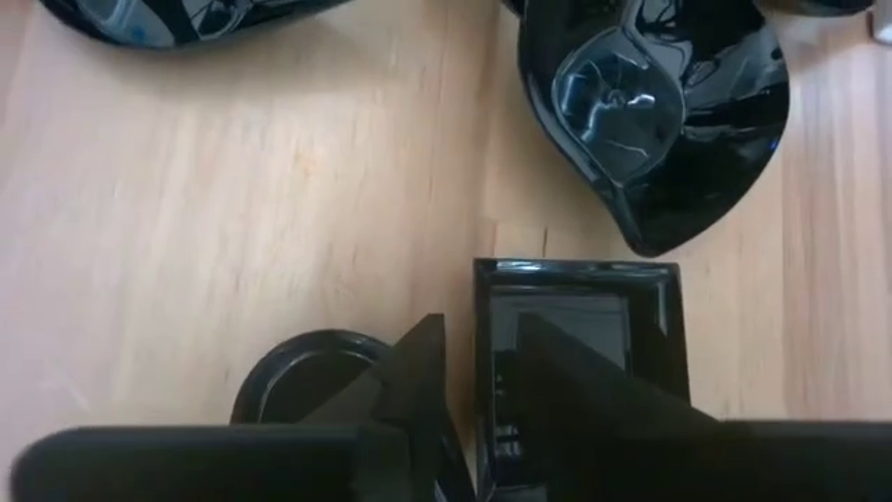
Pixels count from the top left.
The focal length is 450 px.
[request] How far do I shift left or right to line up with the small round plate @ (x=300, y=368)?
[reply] Left 1.8 inches.
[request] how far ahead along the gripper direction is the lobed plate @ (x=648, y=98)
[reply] 1.6 inches.
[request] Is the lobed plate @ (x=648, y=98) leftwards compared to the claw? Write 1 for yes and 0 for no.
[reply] 0
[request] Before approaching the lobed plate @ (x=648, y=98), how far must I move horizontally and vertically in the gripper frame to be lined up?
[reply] Right 1.9 inches, up 2.1 inches.
